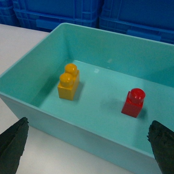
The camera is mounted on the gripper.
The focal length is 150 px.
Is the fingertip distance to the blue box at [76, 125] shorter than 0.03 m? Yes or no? no
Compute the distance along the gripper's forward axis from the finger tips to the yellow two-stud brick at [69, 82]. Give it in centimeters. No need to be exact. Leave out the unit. 17
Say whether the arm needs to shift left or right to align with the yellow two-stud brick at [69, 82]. left
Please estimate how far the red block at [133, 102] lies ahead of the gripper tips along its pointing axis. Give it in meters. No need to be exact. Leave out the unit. 0.14
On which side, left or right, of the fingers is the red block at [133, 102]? right
